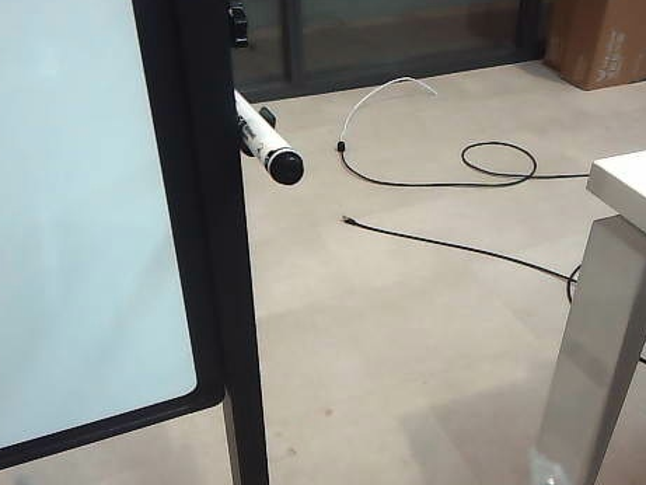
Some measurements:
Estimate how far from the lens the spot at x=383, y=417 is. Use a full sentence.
Seen from the camera, the spot at x=383, y=417 lies at a depth of 1.20 m.
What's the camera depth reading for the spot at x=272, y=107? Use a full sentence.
The z-distance from the camera to the spot at x=272, y=107 is 2.47 m.
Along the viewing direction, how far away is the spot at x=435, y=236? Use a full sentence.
The spot at x=435, y=236 is at a depth of 1.71 m.
